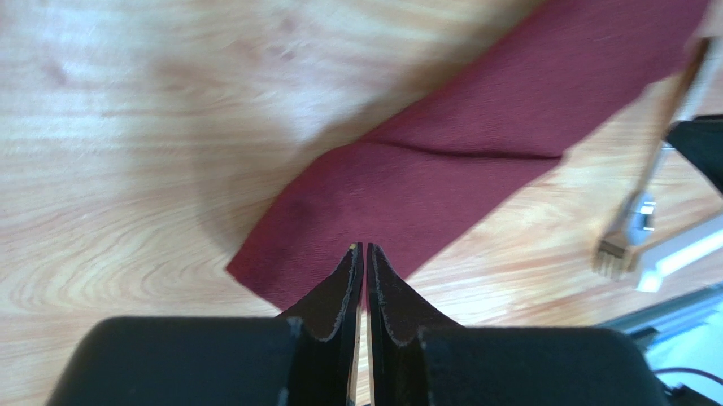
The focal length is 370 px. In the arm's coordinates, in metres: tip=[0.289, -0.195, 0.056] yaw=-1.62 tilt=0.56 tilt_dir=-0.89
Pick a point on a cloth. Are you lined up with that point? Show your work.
Cloth: at (397, 190)
Spot straight below the gripper: (338, 217)
Error right in the image ~ 0.032 m
Error up in the image ~ 0.008 m
Image right, in the arm's axes = (cos(yaw), sin(yaw)) = (cos(-1.62), sin(-1.62)) = (-0.049, -0.999)
Image up, in the arm's axes = (-sin(yaw), cos(yaw)) = (0.999, -0.049)
Move = error right * image right + error up * image up = 0.032 * (-0.049, -0.999) + 0.008 * (0.999, -0.049) = (0.006, -0.032) m
Goal = tip + move = (0.289, -0.195) + (0.006, -0.032) = (0.295, -0.227) m
Distance to move = sqrt(0.006**2 + (-0.032)**2) = 0.033 m
Lined up (within 0.02 m)? 0.033 >= 0.02, so no
